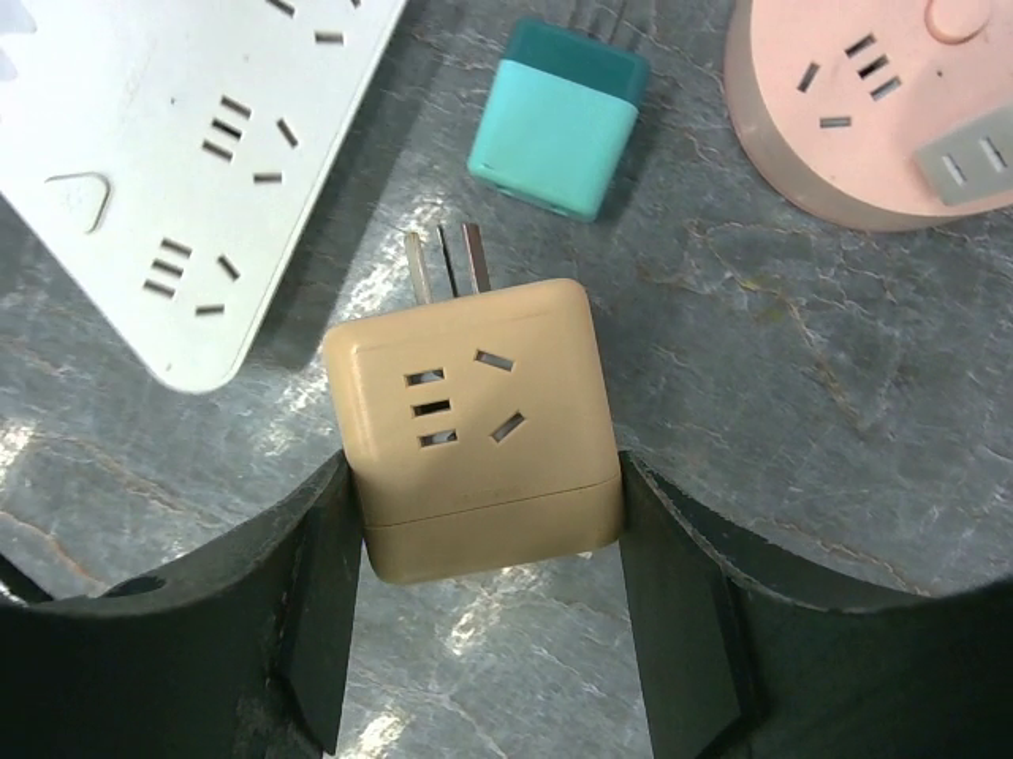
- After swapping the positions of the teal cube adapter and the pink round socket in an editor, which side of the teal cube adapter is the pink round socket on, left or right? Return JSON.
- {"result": "left"}
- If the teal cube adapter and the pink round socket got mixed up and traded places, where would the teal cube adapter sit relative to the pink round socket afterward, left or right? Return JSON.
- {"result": "right"}
